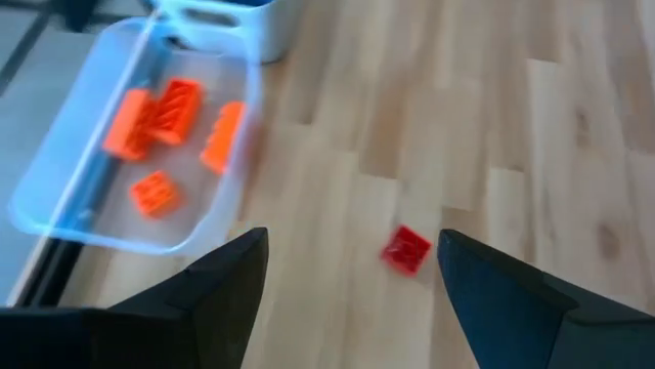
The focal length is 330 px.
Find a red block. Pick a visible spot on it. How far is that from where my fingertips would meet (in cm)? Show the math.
Where the fingertips would meet: pixel (360, 245), depth ≈ 11.0 cm
Red block: pixel (405, 250), depth ≈ 28.3 cm
Ahead = object depth − fingertip depth = 28.3 − 11.0 = 17.3 cm
Right of the fingertips ≈ 5.5 cm
Down from the fingertips ≈ 3.4 cm
Distance = √(ahead² + right² + down²) = √(17.3² + 5.5² + 3.4²) = 18.5 cm
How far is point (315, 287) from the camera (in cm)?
28.6
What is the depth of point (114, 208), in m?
0.31
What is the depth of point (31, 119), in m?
1.37
